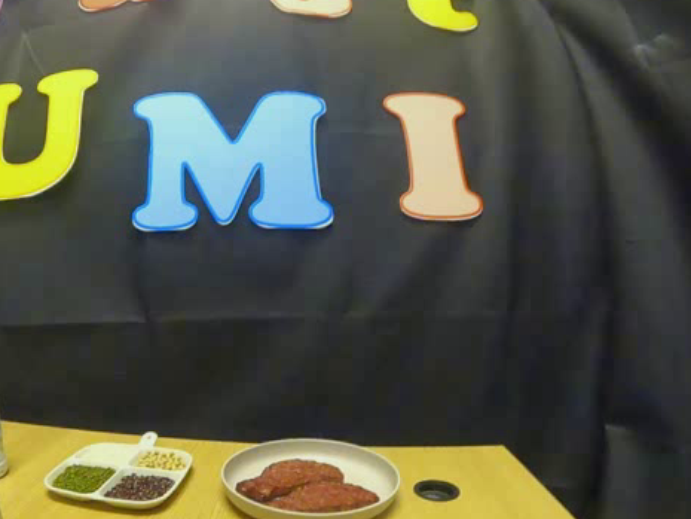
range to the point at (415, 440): 82.7 centimeters
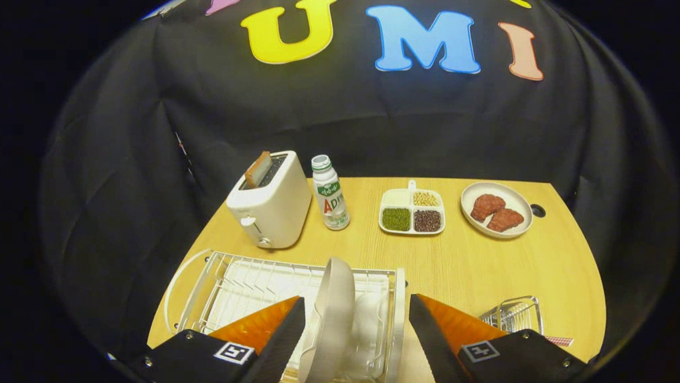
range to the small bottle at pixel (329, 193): 44.0 centimeters
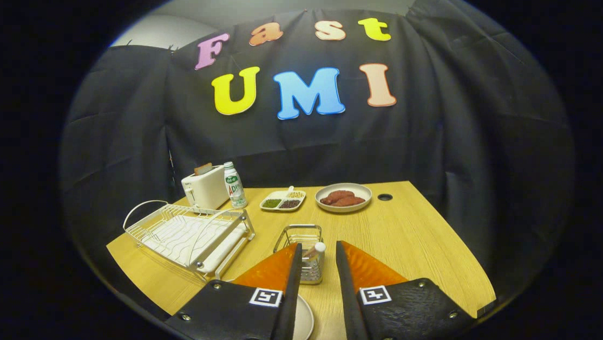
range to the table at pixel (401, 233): 35.9 centimeters
